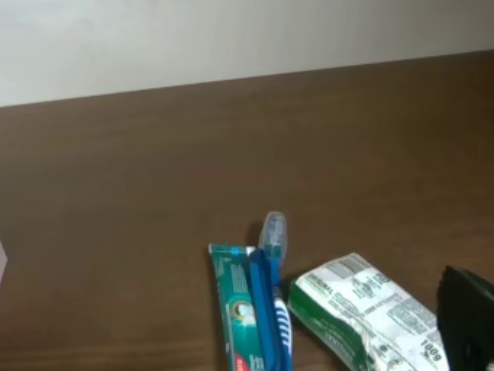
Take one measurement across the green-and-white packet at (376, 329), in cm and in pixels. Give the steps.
Physical size ≈ 5.2 cm
Edges: (344, 361), (410, 296)
Size in the image = √((410 - 344)² + (361 - 296)²) = 93 px
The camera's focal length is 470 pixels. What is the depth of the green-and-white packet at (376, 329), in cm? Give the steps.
Distance = focal length · physical size / size in the image = 470 · 5.2 / 93 = 26.3 cm
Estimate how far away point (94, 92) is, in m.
0.628
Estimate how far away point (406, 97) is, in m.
0.537
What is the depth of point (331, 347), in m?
0.261
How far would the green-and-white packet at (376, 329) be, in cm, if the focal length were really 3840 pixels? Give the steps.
Distance = focal length · physical size / size in the image = 3840 · 5.2 / 93 = 214.7 cm
